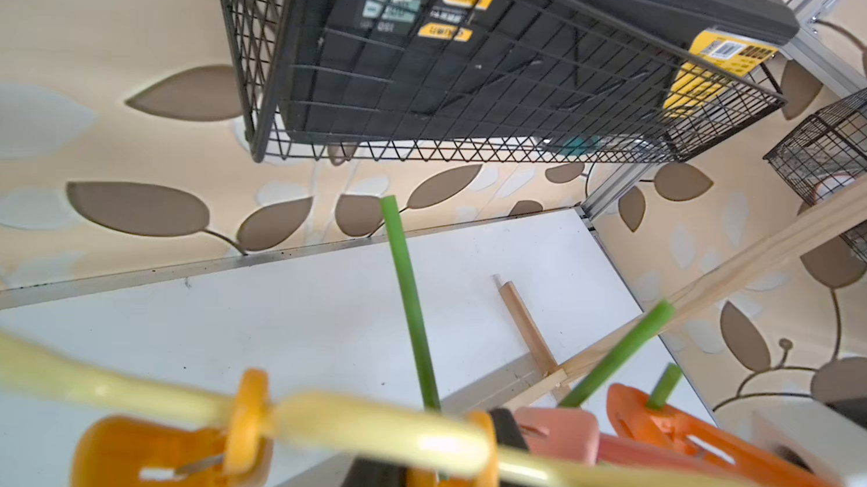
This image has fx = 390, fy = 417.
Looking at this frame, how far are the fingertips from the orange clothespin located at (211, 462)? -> approx. 5.4cm
